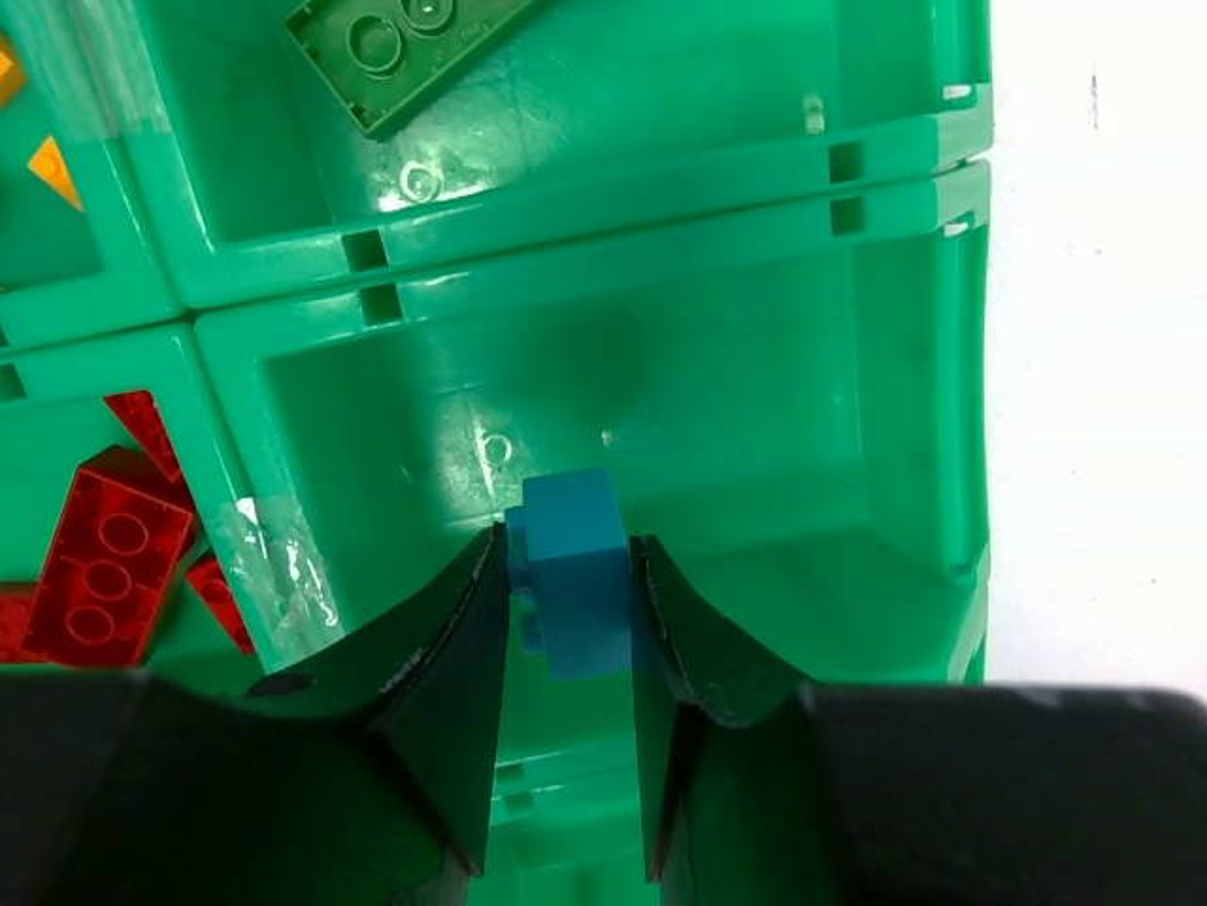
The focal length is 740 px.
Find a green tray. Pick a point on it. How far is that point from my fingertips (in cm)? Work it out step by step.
Where the fingertips would meet: pixel (571, 545), depth ≈ 14.9 cm
Green tray: pixel (644, 112), depth ≈ 19.8 cm
Forward = object depth - fingertip depth = 19.8 - 14.9 = 4.9 cm
Right of the fingertips ≈ 1.8 cm
Down from the fingertips ≈ -11.1 cm
Straight-line distance = √(forward² + right² + down²) = √(4.9² + 1.8² + (-11.1)²) = 12.3 cm
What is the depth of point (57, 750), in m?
0.032
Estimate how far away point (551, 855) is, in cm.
27.8
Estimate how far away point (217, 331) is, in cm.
13.5
